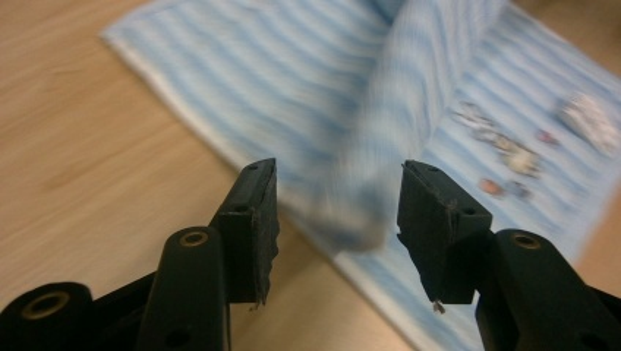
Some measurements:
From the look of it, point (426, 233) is 8.6 cm from the camera.
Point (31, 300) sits 5.6 cm from the camera.
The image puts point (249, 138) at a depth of 18.2 cm.
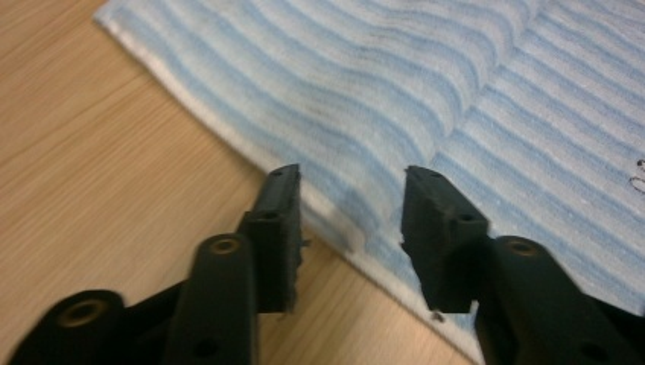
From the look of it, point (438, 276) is 7.9 cm from the camera.
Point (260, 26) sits 19.8 cm from the camera.
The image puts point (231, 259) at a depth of 6.7 cm.
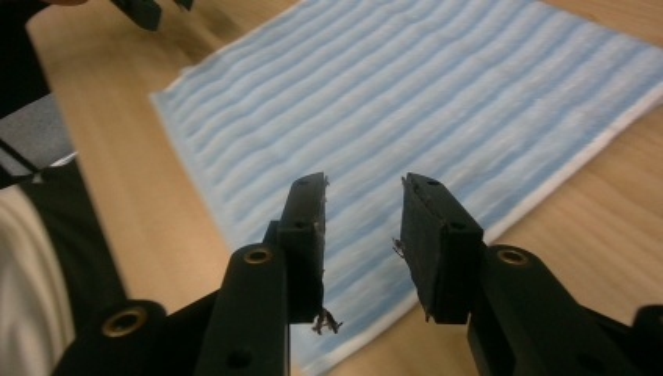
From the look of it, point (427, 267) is 8.1 cm from the camera.
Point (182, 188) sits 23.4 cm from the camera.
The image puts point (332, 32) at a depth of 28.6 cm.
